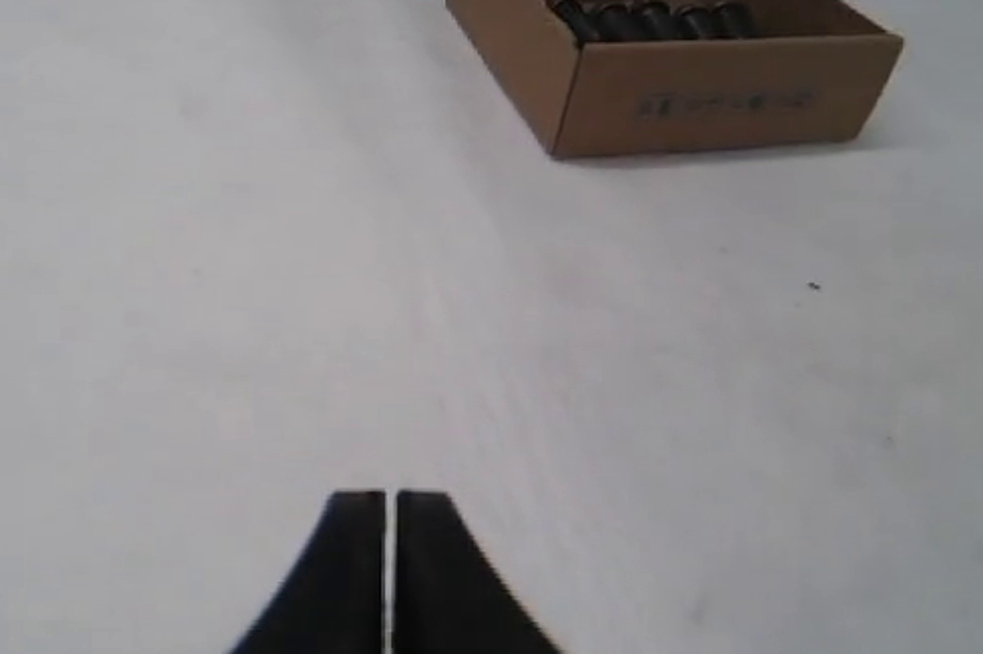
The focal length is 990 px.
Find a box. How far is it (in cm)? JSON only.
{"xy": [723, 103], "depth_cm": 40.5}
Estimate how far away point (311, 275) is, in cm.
34.8
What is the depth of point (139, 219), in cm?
36.5
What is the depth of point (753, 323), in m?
0.35
